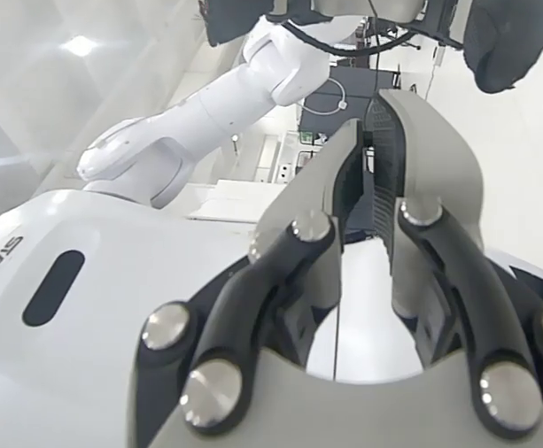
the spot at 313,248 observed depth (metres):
0.09
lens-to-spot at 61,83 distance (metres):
5.49
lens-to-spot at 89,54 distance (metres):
5.69
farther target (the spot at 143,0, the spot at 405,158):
spot at 143,0
